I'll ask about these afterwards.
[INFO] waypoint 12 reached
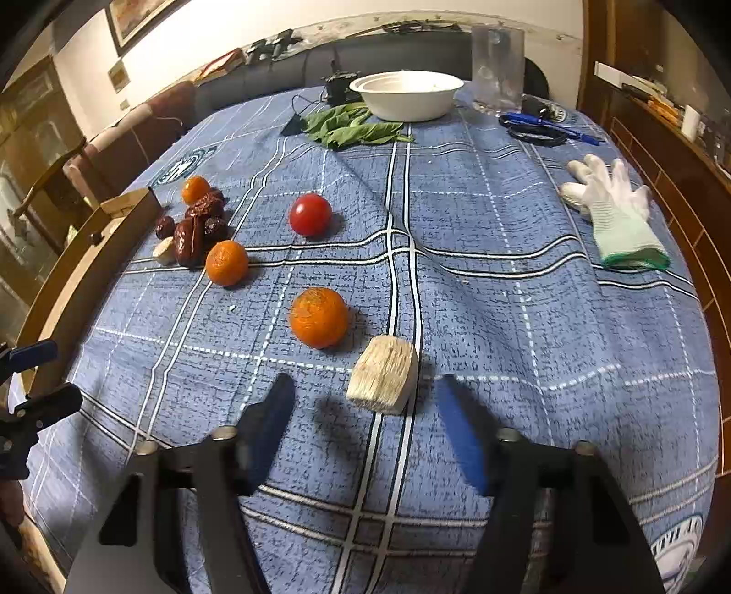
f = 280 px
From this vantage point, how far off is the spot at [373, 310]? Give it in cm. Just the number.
15.4
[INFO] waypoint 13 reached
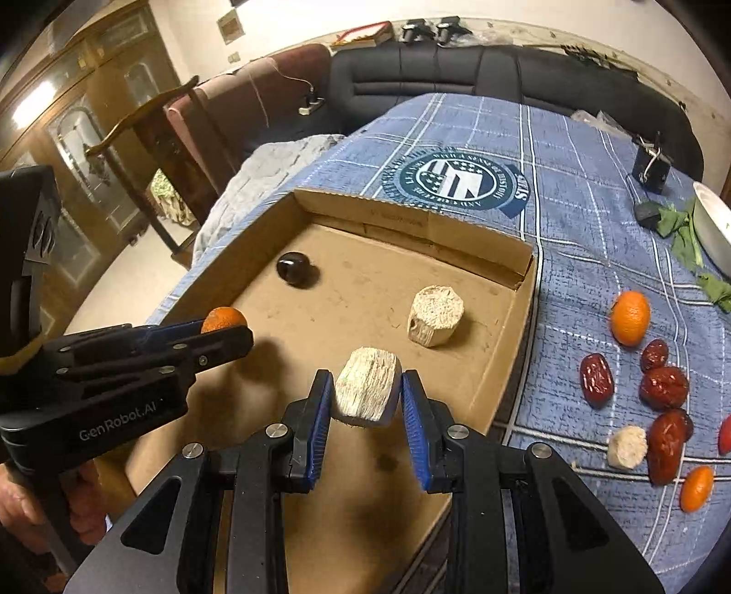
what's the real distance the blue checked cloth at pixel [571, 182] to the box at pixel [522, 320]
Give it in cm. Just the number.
22.6
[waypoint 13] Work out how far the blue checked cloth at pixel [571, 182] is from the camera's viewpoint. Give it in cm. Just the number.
22.8
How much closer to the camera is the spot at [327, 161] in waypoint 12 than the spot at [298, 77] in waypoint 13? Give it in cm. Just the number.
87.5
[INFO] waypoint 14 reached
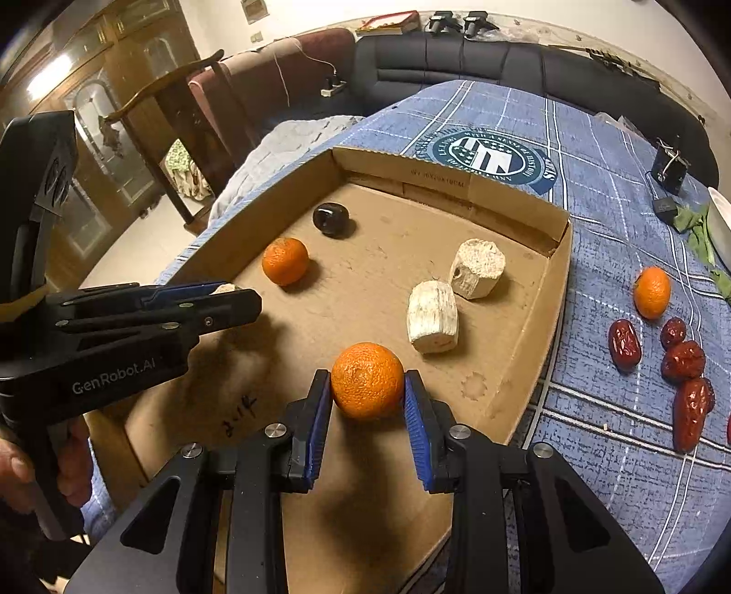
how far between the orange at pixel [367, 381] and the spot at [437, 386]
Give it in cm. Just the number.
4.3
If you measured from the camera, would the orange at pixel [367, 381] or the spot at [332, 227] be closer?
orange at pixel [367, 381]
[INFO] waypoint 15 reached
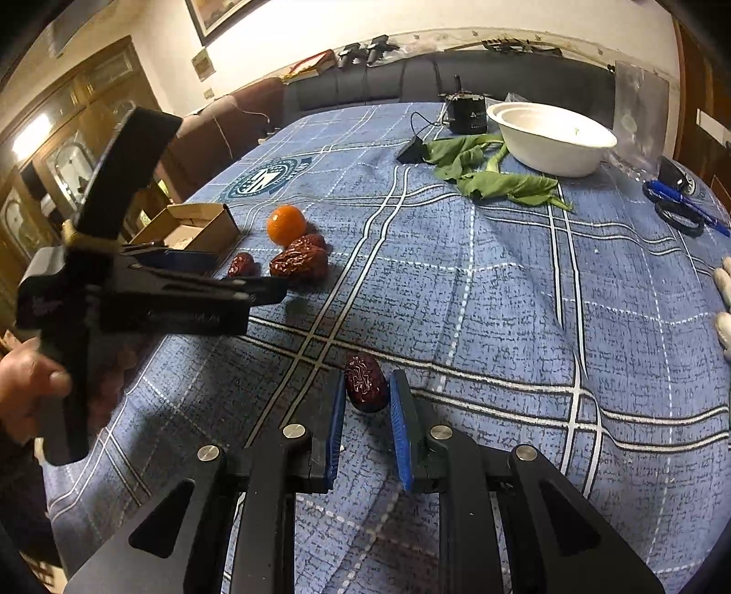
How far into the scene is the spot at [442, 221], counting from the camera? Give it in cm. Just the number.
20.1
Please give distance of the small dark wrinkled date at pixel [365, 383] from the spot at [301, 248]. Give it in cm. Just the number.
10.9
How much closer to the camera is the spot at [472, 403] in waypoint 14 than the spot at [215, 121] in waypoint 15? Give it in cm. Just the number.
103.6
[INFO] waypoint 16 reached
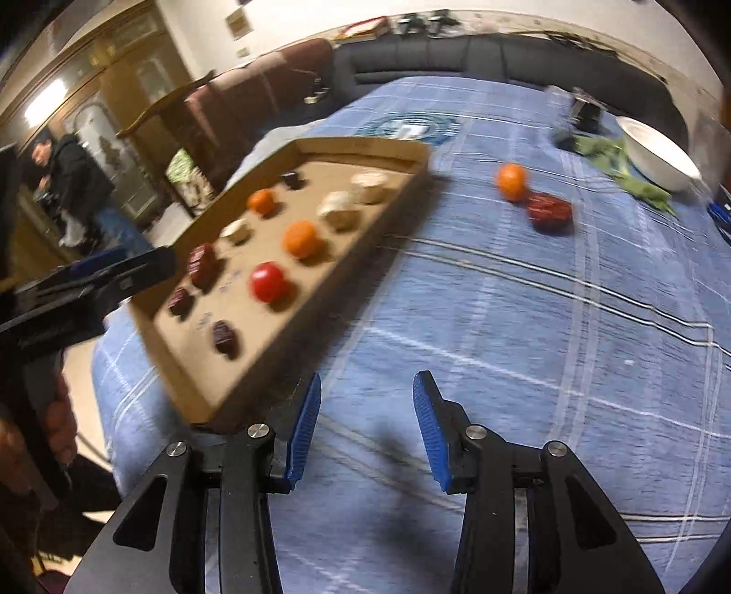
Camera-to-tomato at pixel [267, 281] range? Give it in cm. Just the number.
19.3
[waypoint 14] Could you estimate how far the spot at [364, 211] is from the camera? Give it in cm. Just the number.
21.0
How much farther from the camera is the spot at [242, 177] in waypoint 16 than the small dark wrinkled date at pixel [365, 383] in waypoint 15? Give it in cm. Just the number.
18.1
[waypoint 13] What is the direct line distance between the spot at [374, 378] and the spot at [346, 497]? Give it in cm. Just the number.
7.1
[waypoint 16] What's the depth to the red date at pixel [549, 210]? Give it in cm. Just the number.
18.0
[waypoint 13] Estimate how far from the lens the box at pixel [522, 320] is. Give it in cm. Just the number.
12.4
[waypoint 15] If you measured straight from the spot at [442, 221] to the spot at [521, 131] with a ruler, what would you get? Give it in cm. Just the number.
12.0
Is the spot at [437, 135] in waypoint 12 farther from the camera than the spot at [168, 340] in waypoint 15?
Yes.
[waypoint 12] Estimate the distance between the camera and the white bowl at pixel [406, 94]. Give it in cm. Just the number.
24.9
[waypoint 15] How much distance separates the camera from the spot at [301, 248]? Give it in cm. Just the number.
18.7
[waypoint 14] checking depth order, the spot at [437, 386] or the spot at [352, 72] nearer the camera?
spot at [437, 386]
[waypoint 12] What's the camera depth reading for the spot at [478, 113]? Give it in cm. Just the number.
30.8
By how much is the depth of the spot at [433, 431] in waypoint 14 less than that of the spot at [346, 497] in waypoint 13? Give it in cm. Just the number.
3.9
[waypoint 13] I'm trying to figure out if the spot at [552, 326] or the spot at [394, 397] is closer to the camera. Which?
spot at [394, 397]
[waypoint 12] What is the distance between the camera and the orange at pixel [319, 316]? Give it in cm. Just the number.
13.0
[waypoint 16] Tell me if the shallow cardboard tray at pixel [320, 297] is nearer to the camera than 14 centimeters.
No.
